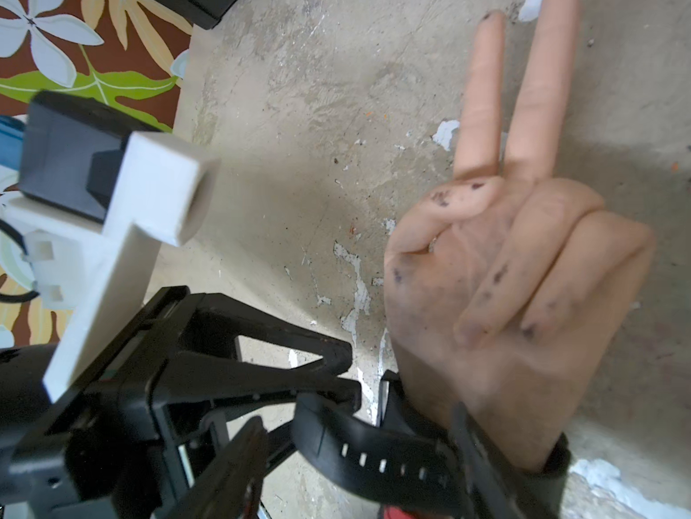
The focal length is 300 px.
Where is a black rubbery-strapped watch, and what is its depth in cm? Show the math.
Location: (410, 465)
Opposite edges: (296, 404), (559, 501)
Size in the image = √((559 − 296)² + (501 − 404)²) = 280 px
True size ≈ 9.3 cm
Depth = focal length × true size ÷ size in the image = 300 × 9.3 ÷ 280 = 10.0 cm
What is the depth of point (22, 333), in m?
0.493
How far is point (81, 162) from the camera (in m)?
0.088
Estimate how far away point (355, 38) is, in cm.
24.3
